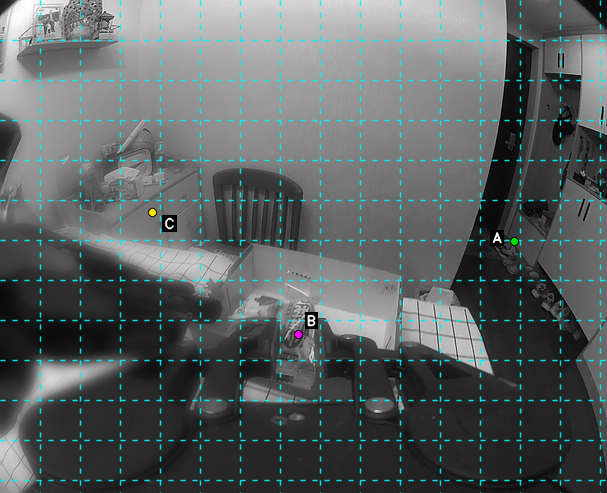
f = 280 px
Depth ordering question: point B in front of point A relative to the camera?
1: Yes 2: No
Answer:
1
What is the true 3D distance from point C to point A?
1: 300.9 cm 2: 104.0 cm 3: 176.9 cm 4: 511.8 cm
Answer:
1
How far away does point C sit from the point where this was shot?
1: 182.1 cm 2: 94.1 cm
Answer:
2
